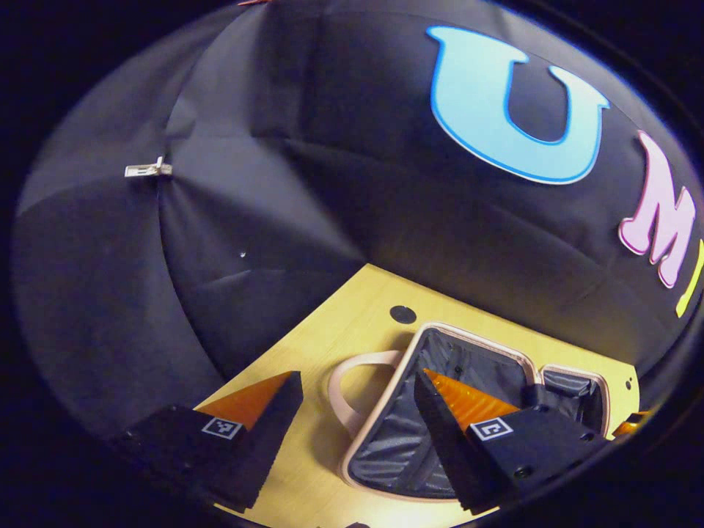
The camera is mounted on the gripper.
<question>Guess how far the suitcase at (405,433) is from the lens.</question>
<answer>The distance between the lens and the suitcase at (405,433) is 19.6 centimeters.</answer>
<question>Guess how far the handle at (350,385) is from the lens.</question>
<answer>The distance between the lens and the handle at (350,385) is 29.4 centimeters.</answer>
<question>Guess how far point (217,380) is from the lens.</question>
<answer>The distance between the lens and point (217,380) is 39.8 centimeters.</answer>
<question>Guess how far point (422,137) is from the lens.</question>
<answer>The distance between the lens and point (422,137) is 30.6 centimeters.</answer>
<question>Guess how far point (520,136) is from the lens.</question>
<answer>The distance between the lens and point (520,136) is 22.4 centimeters.</answer>
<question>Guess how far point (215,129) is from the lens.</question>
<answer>The distance between the lens and point (215,129) is 33.9 centimeters.</answer>
